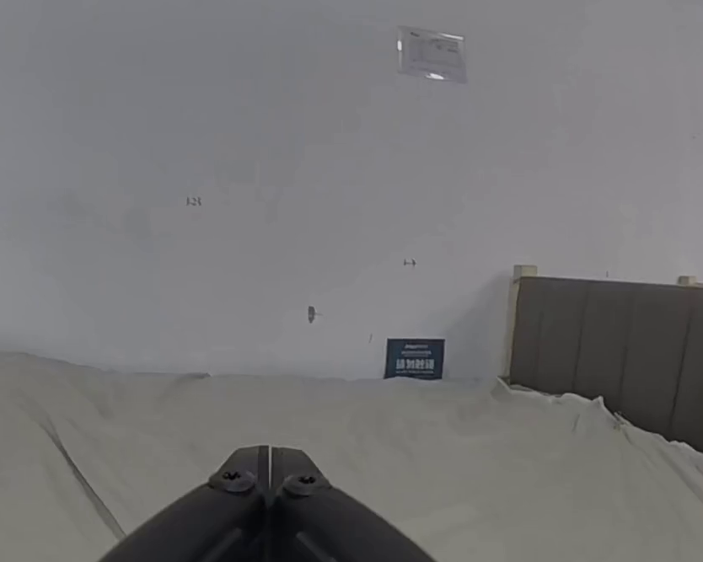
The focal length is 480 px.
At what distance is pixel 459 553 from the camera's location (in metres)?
0.487

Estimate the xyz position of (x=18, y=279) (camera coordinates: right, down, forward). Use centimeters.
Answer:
(-91.3, 1.0, 110.8)

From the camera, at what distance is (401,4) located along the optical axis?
52.50 inches

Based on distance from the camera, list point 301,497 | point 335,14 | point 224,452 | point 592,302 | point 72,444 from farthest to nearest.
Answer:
point 335,14
point 592,302
point 224,452
point 72,444
point 301,497

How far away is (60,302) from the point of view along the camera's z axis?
114.0 centimetres

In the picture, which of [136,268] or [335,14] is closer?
[136,268]

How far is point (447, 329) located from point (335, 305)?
1.134 ft

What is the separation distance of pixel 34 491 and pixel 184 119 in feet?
3.376

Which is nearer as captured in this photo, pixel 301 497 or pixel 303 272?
pixel 301 497

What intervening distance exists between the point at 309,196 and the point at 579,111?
1001 millimetres

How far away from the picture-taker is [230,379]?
44.64 inches

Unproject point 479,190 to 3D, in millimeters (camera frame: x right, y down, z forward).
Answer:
(390, -264, 1409)

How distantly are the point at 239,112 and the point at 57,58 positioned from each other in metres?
0.578

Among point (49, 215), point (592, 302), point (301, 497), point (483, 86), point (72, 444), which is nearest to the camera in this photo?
point (301, 497)

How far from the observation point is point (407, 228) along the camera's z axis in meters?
1.360

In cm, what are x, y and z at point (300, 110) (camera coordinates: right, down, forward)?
(-13.4, -47.4, 127.5)

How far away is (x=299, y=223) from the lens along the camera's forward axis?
4.223 ft

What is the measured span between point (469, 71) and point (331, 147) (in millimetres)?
526

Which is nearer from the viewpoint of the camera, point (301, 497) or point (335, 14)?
point (301, 497)

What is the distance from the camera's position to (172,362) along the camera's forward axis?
48.02 inches

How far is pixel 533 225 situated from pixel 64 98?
4.805 ft

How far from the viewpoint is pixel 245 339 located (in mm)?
1265

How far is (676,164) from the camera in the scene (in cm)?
162.1
